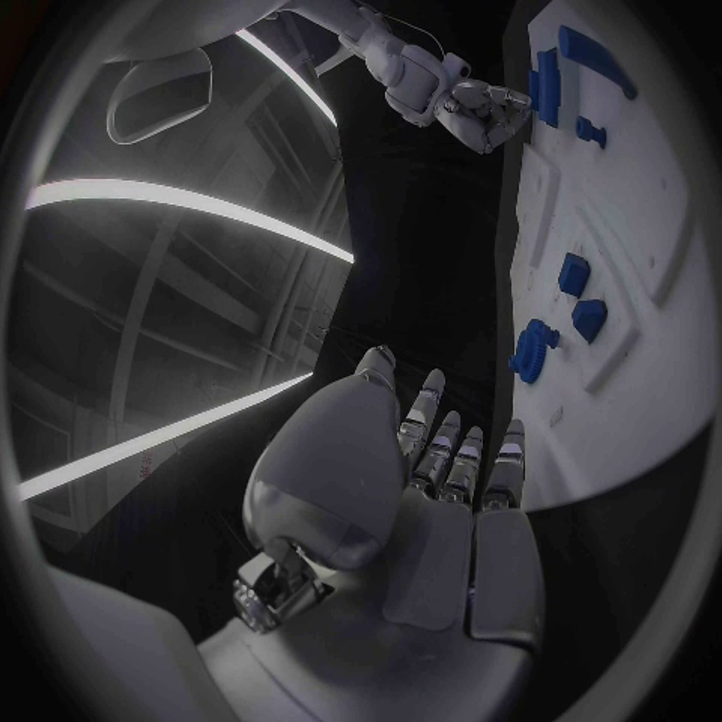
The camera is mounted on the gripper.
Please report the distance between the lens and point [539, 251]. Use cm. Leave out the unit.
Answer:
17.2
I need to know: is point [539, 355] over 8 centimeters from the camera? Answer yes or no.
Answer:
Yes.
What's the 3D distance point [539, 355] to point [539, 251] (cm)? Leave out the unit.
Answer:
10.5
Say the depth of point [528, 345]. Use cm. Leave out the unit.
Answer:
16.6
